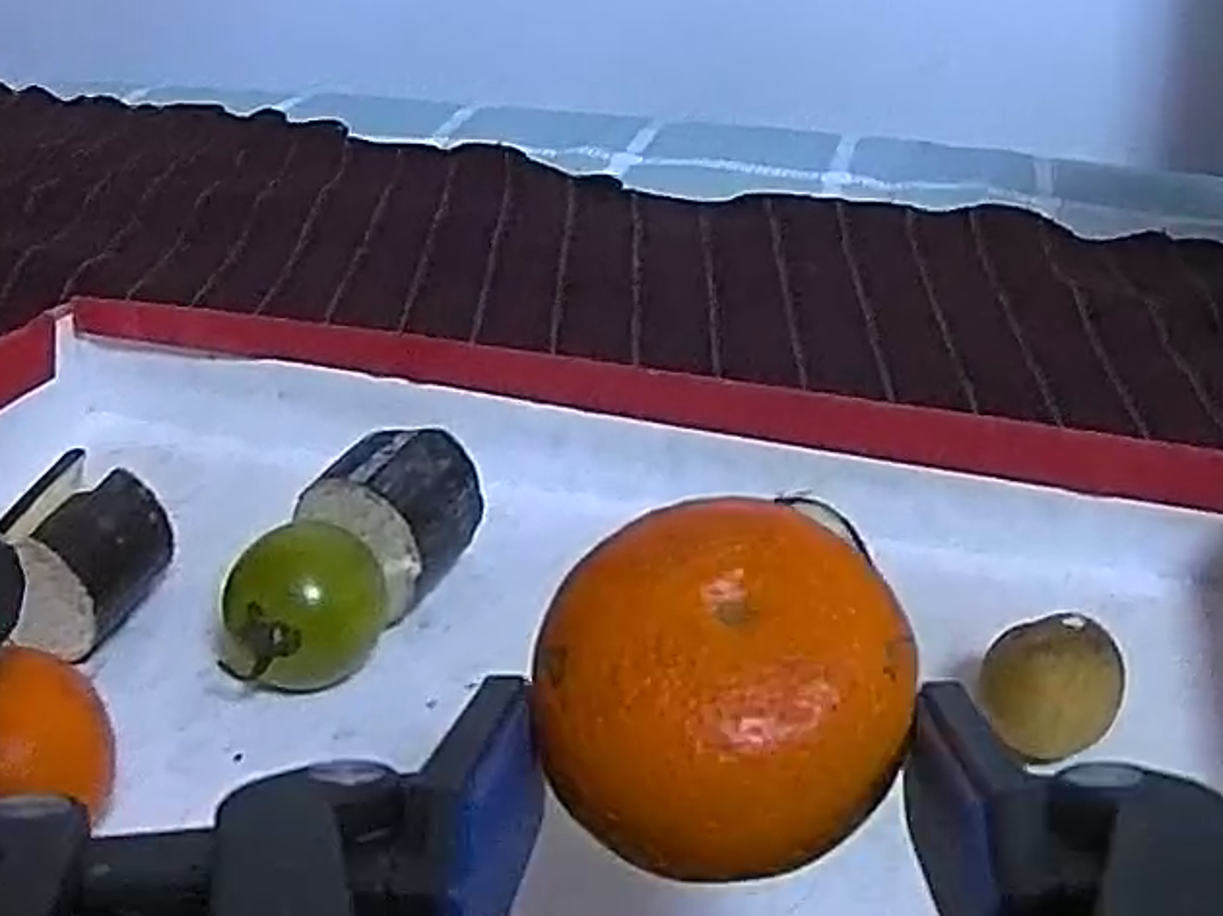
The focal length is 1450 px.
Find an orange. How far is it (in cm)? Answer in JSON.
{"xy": [727, 662], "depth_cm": 12.7}
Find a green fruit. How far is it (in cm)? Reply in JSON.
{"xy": [305, 592], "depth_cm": 26.8}
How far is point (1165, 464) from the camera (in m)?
0.318
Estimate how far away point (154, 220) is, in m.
0.516
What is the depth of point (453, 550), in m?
0.304
